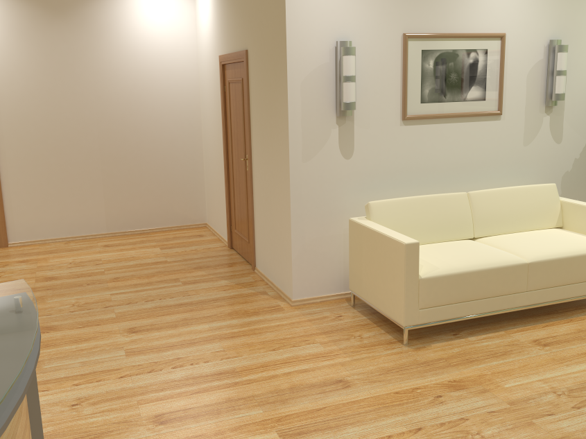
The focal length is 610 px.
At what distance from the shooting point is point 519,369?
12.9ft

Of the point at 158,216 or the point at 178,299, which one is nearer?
the point at 178,299

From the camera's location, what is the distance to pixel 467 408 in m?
3.48

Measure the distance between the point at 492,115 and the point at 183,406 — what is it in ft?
11.9

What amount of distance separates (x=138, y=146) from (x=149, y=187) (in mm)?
530

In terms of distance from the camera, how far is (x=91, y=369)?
4.04 meters

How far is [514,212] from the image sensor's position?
17.2ft

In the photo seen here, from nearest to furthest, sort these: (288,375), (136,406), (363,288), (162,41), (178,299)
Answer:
(136,406) → (288,375) → (363,288) → (178,299) → (162,41)

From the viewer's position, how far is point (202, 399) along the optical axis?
3.63m

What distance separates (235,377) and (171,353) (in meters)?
0.61

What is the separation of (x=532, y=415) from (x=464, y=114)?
2.76 meters

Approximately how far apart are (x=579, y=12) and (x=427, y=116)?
70.3 inches

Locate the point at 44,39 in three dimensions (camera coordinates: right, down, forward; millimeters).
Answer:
(-2842, -2050, 6935)

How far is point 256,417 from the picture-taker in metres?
3.43

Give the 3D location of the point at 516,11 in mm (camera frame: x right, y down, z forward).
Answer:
(1923, -1793, 5327)

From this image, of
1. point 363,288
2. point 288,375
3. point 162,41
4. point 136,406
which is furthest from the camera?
point 162,41

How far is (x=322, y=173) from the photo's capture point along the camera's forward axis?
4.98 metres

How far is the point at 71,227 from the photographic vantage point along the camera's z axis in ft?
24.4

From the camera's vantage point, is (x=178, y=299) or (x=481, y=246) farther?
(x=178, y=299)

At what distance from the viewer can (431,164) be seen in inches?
210

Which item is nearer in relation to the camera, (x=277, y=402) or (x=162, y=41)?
(x=277, y=402)

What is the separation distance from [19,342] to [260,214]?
162 inches

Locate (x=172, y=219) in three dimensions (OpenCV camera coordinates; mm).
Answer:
(-1552, 0, 7872)
